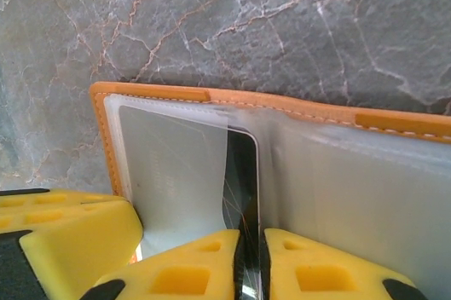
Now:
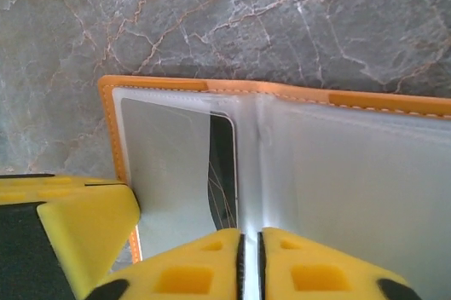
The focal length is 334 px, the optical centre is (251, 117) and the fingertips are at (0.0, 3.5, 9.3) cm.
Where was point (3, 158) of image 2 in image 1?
[9, 163]
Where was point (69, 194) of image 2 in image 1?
[60, 218]
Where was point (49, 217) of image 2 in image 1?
[34, 250]
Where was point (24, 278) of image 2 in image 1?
out of view
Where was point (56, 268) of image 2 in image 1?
out of view
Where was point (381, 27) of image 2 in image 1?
[426, 34]
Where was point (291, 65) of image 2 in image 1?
[309, 78]
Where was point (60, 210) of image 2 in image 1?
[48, 239]
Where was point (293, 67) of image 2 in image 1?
[312, 81]
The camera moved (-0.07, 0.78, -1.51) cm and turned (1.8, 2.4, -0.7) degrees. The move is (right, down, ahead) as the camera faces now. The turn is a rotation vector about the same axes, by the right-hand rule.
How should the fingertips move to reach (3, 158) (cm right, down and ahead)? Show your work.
Match in image 1: (9, 163)
Lens distortion: small
Without the rotation = (9, 163) rotated by (-1.8, -2.4, 0.7) degrees = (-15, 172)
Disparity in x = -15 − 3 = -18 px
Pixels from centre = -15 − 251 = -266 px
Depth = (focal length × move right − pixels from centre × move ahead) ÷ disparity = (334 × (-0.07) − (-266) × (-1.51)) ÷ (-18) = (-23.38 − 401.66) ÷ (-18) = -425.04 ÷ (-18) = 23.6 cm
Right of the camera ≈ -17.7 cm
Down from the camera ≈ 2.9 cm
From the fingertips = (right, down, depth) − fingertips = (-17.7, 2.9, 23.6) − (0.0, 3.5, 9.3) = (-17.7, -0.6, 14.3) cm
Would closing now pinch that exact spot? no
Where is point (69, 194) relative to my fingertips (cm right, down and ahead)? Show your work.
Match in image 1: (60, 218)
Lens distortion: small
Without the rotation = (60, 218) rotated by (-1.8, -2.4, 0.7) degrees = (38, 230)
Disparity in y = 230 − 194 = 36 px
Pixels from centre = 230 − 117 = 113 px
Depth = (focal length × move down − pixels from centre × move ahead) ÷ disparity = (334 × 0.78 − 113 × (-1.51)) ÷ 36 = (260.52 − (-170.63)) ÷ 36 = 431.15 ÷ 36 = 12.0 cm
Right of the camera = (x − centre x) × depth ÷ focal length = (69 − 251) × 12.0 ÷ 334 = -6.5 cm
Down from the camera = (y − centre y) × depth ÷ focal length = (194 − 117) × 12.0 ÷ 334 = 2.8 cm
From the fingertips = (right, down, depth) − fingertips = (-6.5, 2.8, 12.0) − (0.0, 3.5, 9.3) = (-6.5, -0.7, 2.7) cm
Would closing now pinch that exact spot? no
